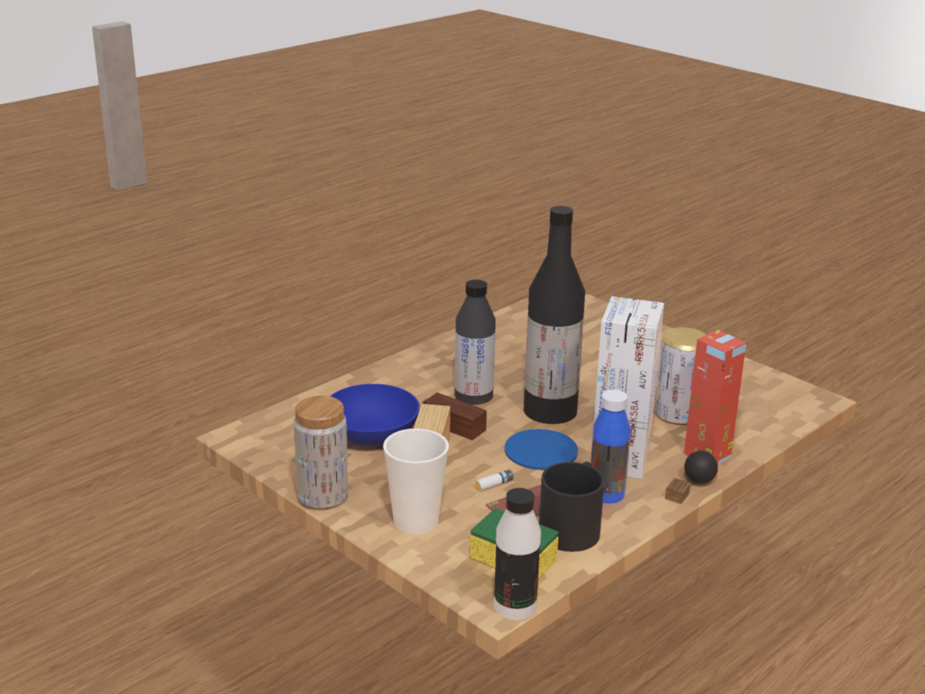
Query: Depth estimate for the block near (x=677, y=490), please. In m, please.
Result: 1.55 meters
Query: What's the distance to the cup near (x=415, y=478) from the camera position? In m, please.
Result: 1.44 meters
Query: Let me know the depth of the bottle near (x=555, y=329). In m, please.
Result: 1.65 meters
Query: Can you tell how far the bowl near (x=376, y=412) is from the camera? In m, please.
Result: 1.72 meters
Query: How much distance separates the camera from the spot at (x=532, y=250)? In m, please.
Result: 4.21 meters
Query: Between the spot at (x=632, y=378) and the spot at (x=198, y=267), what's closest to the camera?
Result: The spot at (x=632, y=378)
Query: So how far away from us is the spot at (x=532, y=390) in this picture? In m, please.
Result: 1.71 meters
